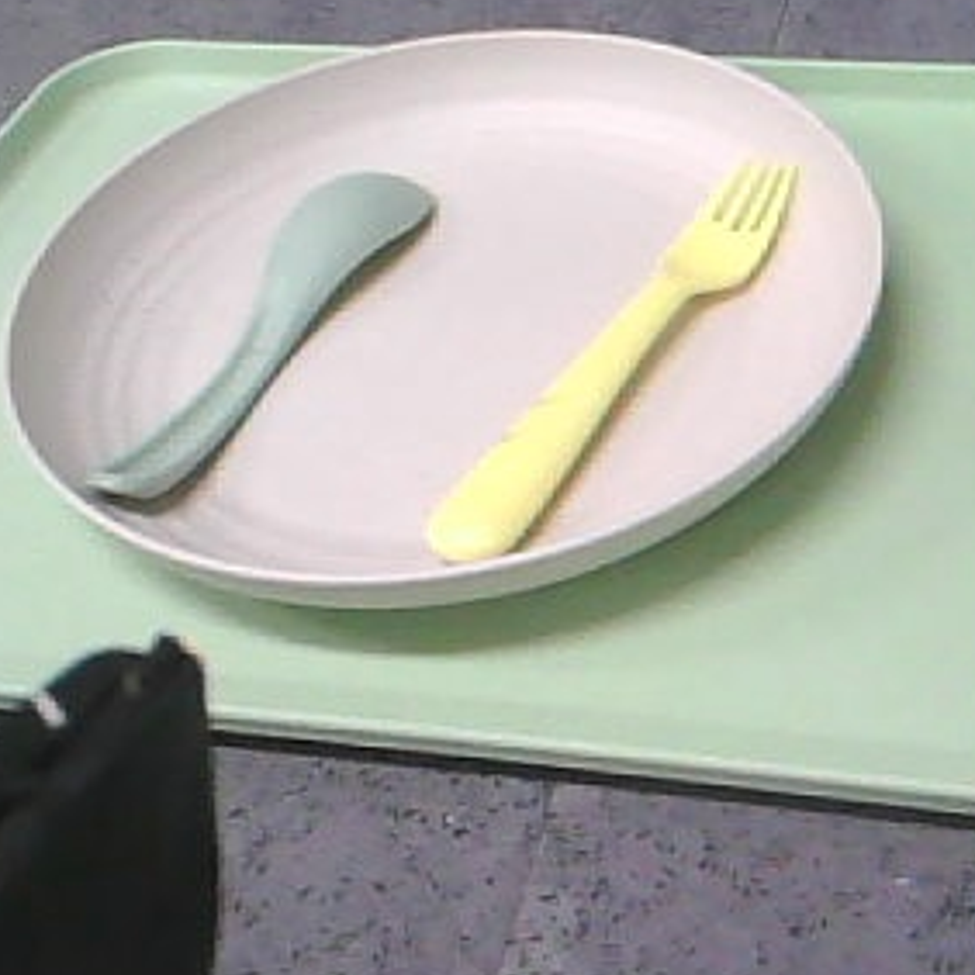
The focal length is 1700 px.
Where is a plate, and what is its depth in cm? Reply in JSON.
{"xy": [568, 150], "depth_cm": 51.4}
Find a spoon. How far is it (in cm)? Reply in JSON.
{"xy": [361, 212], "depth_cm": 48.1}
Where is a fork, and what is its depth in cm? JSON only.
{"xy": [720, 247], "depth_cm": 47.1}
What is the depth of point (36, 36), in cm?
62.2
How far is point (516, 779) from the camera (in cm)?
35.2
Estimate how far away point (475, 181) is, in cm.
50.9
